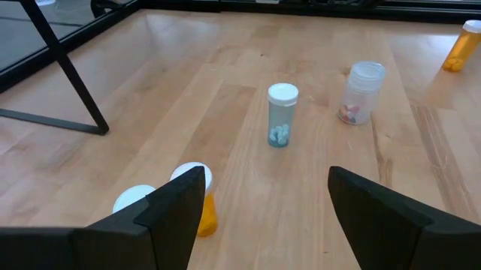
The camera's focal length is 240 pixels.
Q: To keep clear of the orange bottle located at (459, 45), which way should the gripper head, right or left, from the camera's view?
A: Left
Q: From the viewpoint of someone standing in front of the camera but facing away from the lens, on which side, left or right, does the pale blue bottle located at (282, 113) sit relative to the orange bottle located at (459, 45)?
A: Left
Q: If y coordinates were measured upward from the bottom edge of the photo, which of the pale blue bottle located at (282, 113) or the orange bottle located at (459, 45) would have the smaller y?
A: The pale blue bottle
